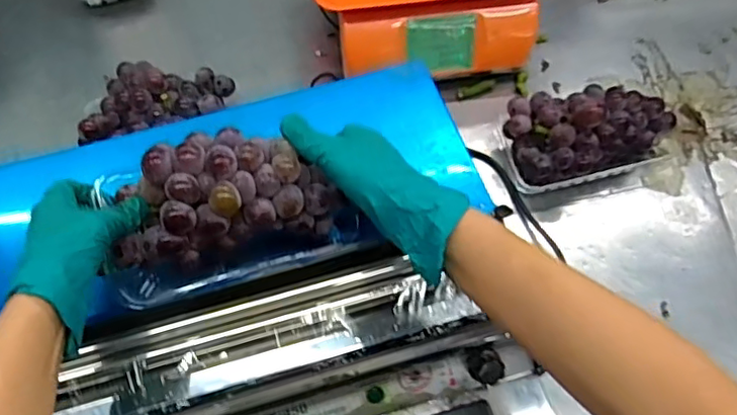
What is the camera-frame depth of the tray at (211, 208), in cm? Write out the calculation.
Edges: (108, 271), (343, 197)
Real size across the line of sight ≈ 18.2 cm
Apparent size = sqrt((343 - 108)^2 + (271 - 197)^2) = 246 px
Focal length ≈ 600 px
Depth = focal length * real size / apparent size = 600 * 18.2 / 246 = 44.4 cm
